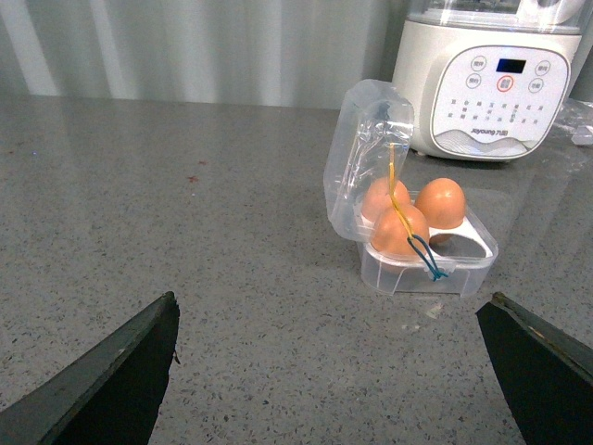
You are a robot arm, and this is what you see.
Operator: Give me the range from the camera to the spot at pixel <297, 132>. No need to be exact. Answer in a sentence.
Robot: From the lens, the spot at pixel <297, 132> is about 24 inches away.
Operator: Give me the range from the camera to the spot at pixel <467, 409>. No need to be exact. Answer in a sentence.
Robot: From the lens, the spot at pixel <467, 409> is about 8 inches away.
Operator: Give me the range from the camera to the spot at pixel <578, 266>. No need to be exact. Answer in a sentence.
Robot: From the lens, the spot at pixel <578, 266> is about 13 inches away.
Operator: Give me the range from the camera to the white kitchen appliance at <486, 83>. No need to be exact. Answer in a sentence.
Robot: From the lens, the white kitchen appliance at <486, 83> is about 17 inches away.
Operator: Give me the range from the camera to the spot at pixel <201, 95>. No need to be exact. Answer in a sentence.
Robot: From the lens, the spot at pixel <201, 95> is about 28 inches away.
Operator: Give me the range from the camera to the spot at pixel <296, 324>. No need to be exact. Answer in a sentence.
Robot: From the lens, the spot at pixel <296, 324> is about 10 inches away.
